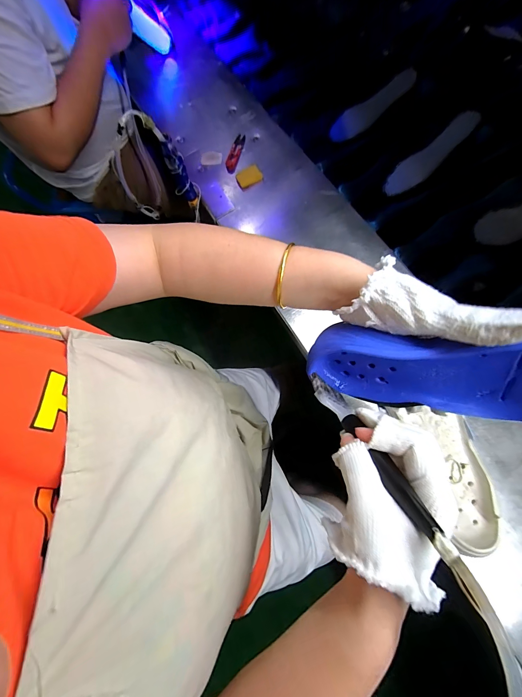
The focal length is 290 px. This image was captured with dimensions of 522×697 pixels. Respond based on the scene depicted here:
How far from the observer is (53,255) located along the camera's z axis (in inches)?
7.54

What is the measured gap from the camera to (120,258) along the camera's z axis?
245mm

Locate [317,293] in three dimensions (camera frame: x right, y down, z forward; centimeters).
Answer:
(5.1, -5.0, 25.8)

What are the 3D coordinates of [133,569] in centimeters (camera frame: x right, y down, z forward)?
(-7.3, 12.6, 16.3)

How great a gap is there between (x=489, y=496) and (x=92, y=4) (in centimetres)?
104.8

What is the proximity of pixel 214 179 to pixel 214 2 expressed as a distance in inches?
27.25

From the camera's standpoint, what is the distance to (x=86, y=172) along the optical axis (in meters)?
0.784

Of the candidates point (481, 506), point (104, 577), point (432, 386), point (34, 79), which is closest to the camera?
point (104, 577)

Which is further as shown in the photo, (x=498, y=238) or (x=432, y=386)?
(x=498, y=238)

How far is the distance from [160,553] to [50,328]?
16.1cm

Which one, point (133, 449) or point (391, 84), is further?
point (391, 84)

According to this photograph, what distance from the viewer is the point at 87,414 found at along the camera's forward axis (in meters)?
0.170

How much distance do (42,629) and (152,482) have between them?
2.96 inches

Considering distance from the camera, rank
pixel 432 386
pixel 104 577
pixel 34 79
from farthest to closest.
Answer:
pixel 34 79
pixel 432 386
pixel 104 577

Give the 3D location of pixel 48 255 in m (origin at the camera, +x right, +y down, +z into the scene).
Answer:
(-0.141, -0.062, 0.190)

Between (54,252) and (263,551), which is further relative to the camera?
(263,551)

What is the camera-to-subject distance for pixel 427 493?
188mm

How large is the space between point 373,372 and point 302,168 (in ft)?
1.717

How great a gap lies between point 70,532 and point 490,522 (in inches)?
18.17

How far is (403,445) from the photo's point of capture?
0.203m

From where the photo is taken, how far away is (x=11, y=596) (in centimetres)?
12.8

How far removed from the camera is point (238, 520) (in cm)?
25.4

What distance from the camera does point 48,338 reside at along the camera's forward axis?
7.33 inches
